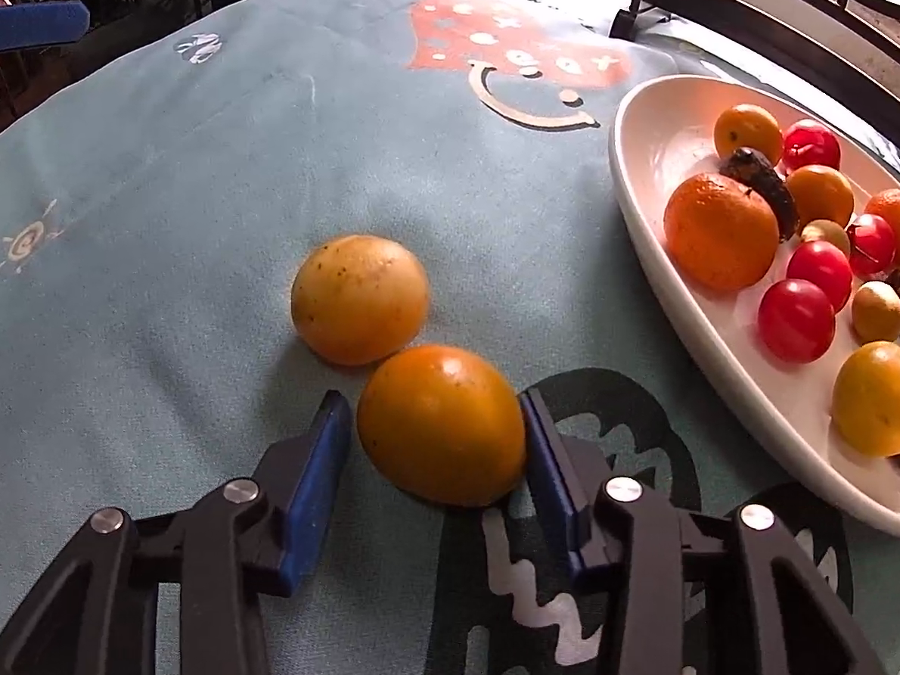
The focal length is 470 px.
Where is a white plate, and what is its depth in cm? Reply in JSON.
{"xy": [663, 123], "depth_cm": 19.7}
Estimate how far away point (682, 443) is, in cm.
11.8
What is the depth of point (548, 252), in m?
0.163
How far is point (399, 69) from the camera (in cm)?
23.8
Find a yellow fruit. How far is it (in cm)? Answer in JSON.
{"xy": [440, 417], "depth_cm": 9.6}
